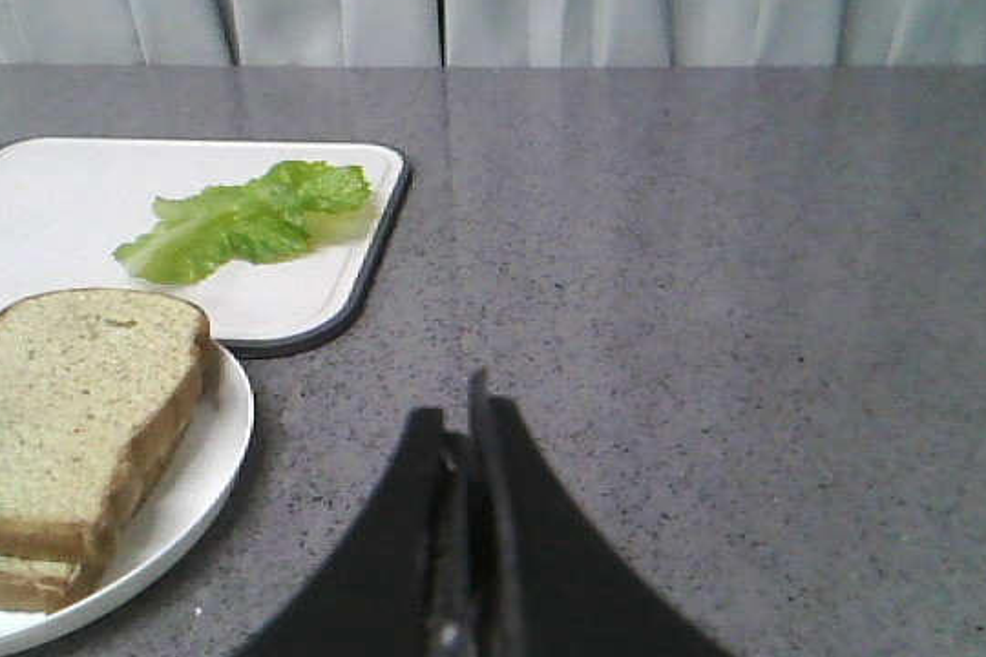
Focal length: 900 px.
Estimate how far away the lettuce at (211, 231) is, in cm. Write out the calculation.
Real size: about 14.9 cm
Endpoints: (119, 258), (369, 186)
Apparent size = sqrt((369 - 119)^2 + (258 - 186)^2) = 260 px
Depth = focal length * real size / apparent size = 900 * 14.9 / 260 = 51.6 cm
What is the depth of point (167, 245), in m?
0.499
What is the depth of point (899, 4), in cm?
75.8
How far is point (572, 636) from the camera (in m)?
0.066
